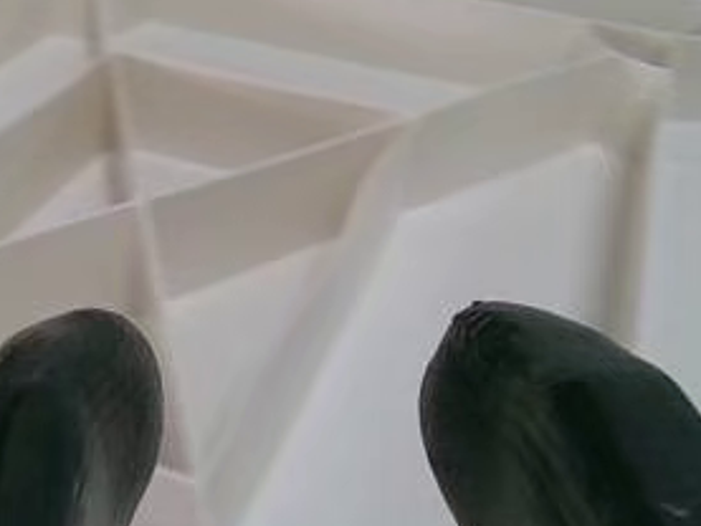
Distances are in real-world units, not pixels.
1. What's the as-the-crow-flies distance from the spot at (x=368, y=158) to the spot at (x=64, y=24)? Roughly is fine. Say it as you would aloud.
seventeen centimetres
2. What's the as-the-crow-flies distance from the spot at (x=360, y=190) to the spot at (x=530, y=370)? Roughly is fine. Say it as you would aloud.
eighteen centimetres
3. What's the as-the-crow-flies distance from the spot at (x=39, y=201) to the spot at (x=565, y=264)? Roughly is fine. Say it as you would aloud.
fourteen centimetres
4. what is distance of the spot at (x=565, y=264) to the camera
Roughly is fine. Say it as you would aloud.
twenty-six centimetres
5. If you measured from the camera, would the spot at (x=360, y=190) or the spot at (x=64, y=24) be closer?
the spot at (x=360, y=190)
